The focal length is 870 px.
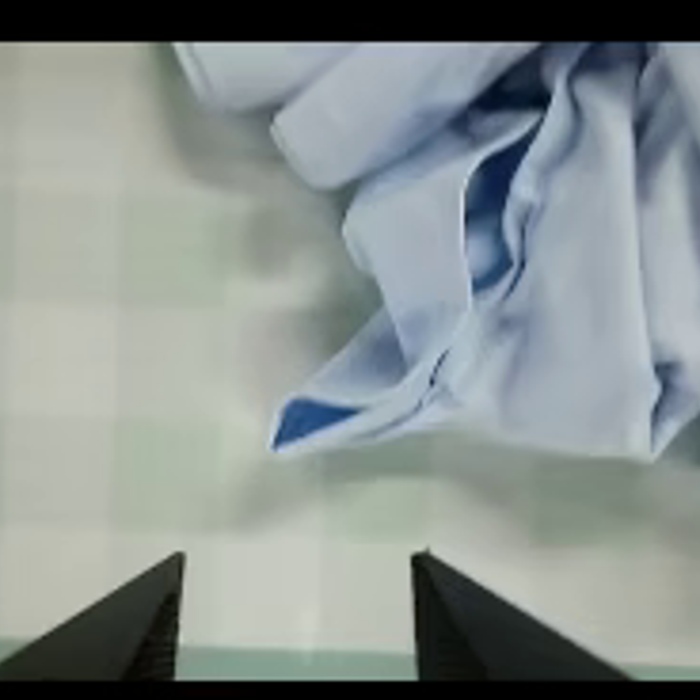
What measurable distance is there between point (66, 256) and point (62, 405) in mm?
56

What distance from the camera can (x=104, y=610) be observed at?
5.97 inches

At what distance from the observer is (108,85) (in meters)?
0.331

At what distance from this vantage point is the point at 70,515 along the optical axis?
31.9 cm

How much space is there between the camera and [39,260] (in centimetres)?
32.5

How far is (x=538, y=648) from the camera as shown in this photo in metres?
0.141

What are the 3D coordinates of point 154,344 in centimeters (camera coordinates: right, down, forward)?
(-7.4, -0.2, 32.7)

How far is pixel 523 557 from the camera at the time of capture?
0.333m

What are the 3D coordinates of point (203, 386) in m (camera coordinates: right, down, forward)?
(-0.055, 0.014, 0.327)

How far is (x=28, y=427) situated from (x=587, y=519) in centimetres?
21.5

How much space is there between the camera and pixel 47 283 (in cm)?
32.5

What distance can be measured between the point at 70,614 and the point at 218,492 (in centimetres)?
7.2

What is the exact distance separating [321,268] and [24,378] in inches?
4.71

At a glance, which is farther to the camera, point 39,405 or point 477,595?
point 39,405

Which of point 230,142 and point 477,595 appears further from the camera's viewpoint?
point 230,142

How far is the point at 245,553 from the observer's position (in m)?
0.324

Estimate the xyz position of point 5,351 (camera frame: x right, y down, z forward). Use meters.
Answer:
(-0.130, 0.000, 0.322)

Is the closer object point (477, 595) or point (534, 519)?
point (477, 595)

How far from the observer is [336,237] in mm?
335

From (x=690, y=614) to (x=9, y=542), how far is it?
259mm

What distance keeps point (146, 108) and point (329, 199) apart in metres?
0.077
